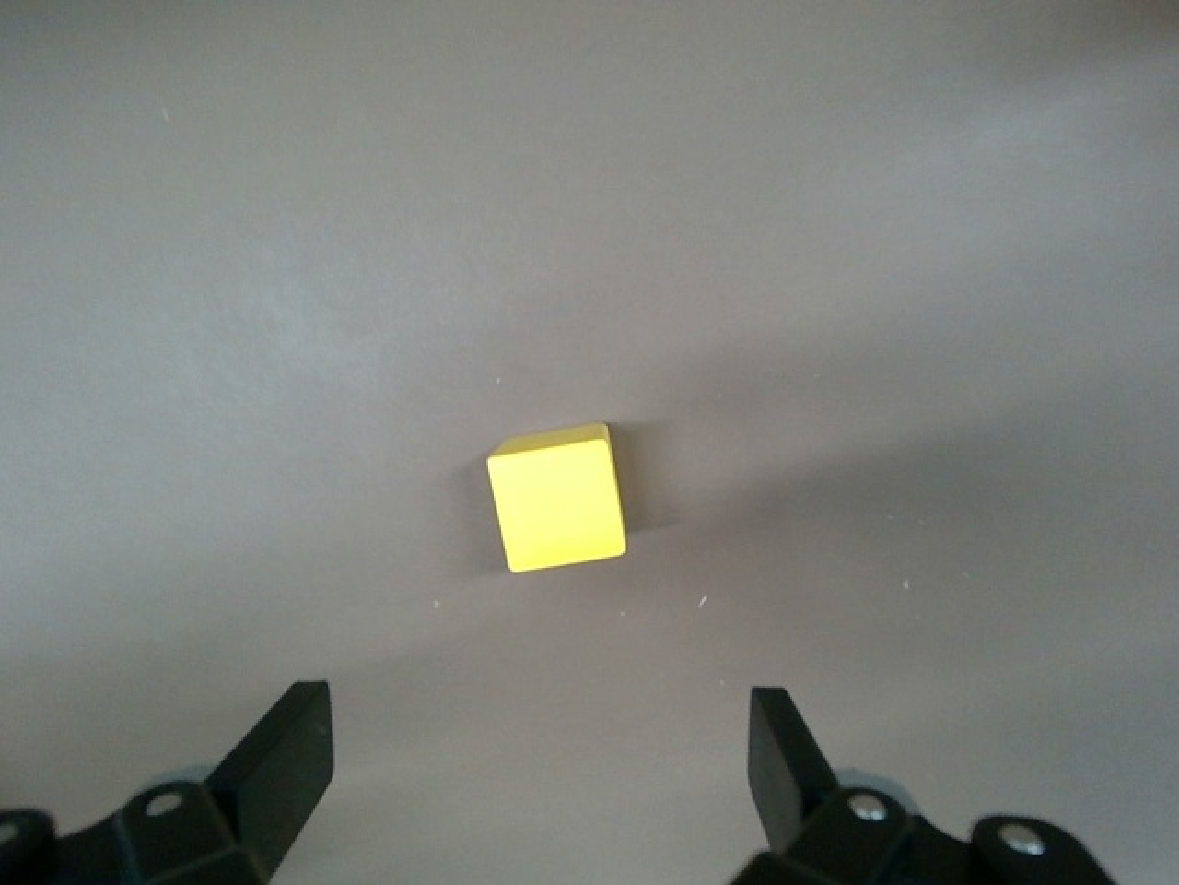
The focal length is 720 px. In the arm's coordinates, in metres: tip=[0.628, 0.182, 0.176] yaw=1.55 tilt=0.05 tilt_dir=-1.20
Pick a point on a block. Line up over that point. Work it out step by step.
Block: pixel (557, 498)
Where the gripper would land: (578, 548)
Offset right in the picture ≈ -0.007 m
Offset up in the picture ≈ 0.021 m
Picture right, in the arm's axes = (cos(yaw), sin(yaw)) = (cos(1.55), sin(1.55)) = (0.021, 1.000)
Picture up, in the arm's axes = (-sin(yaw), cos(yaw)) = (-1.000, 0.021)
Move = offset right · picture right + offset up · picture up = -0.007 · (0.021, 1.000) + 0.021 · (-1.000, 0.021) = (-0.021, -0.007) m
Goal = tip + move = (0.628, 0.182) + (-0.021, -0.007) = (0.607, 0.175) m
Length of the move = √((-0.021)² + (-0.007)²) = 0.022 m
Lined up before moving (within 0.02 m)? 0.022 ≥ 0.02, so no
